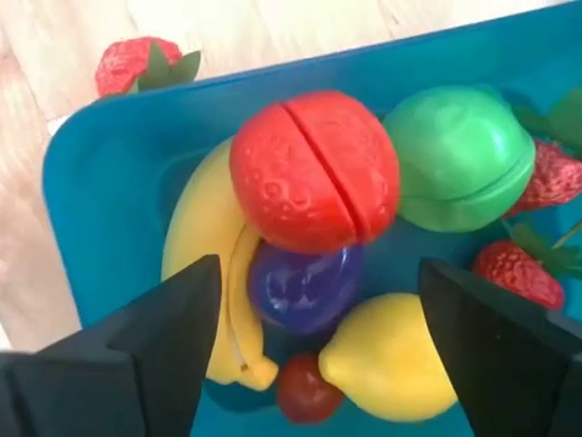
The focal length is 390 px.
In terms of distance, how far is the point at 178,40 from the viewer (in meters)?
0.155

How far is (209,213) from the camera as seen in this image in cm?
12.3

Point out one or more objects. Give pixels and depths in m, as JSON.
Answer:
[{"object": "lemon", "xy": [388, 352], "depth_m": 0.126}, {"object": "banana", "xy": [204, 237], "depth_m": 0.123}]

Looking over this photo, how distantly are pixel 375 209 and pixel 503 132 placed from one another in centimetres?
5.9

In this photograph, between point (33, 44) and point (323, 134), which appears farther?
point (33, 44)

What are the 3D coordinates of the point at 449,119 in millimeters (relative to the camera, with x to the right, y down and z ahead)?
(48, -30, 121)

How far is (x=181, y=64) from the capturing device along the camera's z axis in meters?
0.132

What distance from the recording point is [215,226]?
123mm

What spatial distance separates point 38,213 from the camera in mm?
149

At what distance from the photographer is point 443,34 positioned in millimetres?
101

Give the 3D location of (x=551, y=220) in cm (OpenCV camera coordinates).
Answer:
(10.6, 0.1, 16.3)

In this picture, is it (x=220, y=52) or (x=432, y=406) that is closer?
(x=432, y=406)

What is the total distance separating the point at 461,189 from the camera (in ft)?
0.412

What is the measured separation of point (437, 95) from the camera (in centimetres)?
12.5

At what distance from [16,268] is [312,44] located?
14.8 centimetres

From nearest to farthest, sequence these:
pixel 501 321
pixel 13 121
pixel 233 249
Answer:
1. pixel 501 321
2. pixel 233 249
3. pixel 13 121

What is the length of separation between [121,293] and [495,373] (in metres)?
0.094

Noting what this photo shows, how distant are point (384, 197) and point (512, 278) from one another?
0.280 ft
